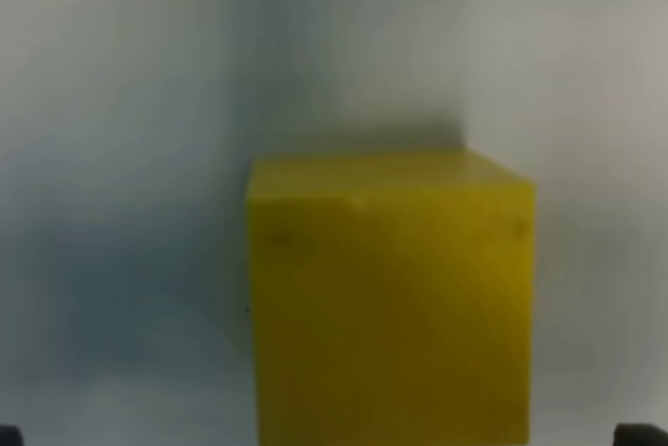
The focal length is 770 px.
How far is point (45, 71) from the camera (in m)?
0.138
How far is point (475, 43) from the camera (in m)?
0.141
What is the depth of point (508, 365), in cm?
11.4
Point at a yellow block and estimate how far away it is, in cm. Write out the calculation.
Pixel: (386, 303)
Edge pixels: (251, 296), (532, 278)
Span in pixels = √((532 − 251)² + (296 − 278)²) = 282 px
True span ≈ 4.1 cm
Distance = focal length × true span / span in pixels = 770 × 4.1 / 282 = 11.2 cm
